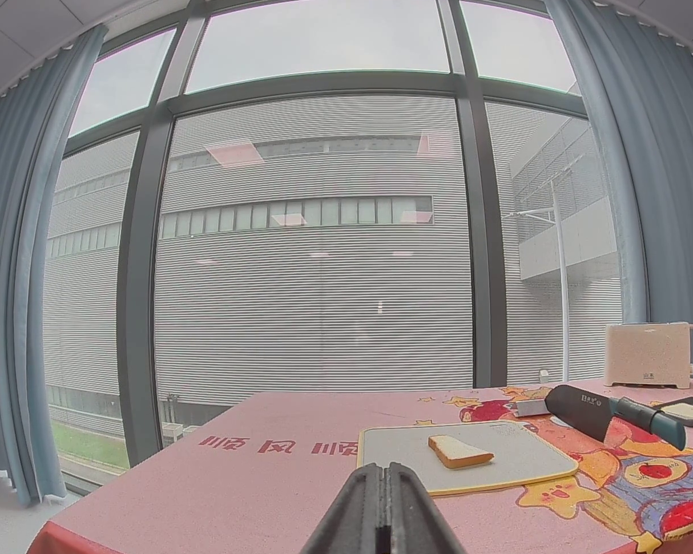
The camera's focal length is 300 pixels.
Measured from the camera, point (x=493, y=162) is 1068 millimeters away.
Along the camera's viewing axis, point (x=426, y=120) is 1204 millimeters out.
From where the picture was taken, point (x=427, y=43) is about 1273 millimeters away.
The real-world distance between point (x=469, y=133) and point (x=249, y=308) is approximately 1127 millimeters.
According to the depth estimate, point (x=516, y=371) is 999 millimeters from the camera.
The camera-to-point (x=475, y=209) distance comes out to 1096 millimeters.
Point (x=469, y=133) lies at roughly 1130 millimeters from the camera.
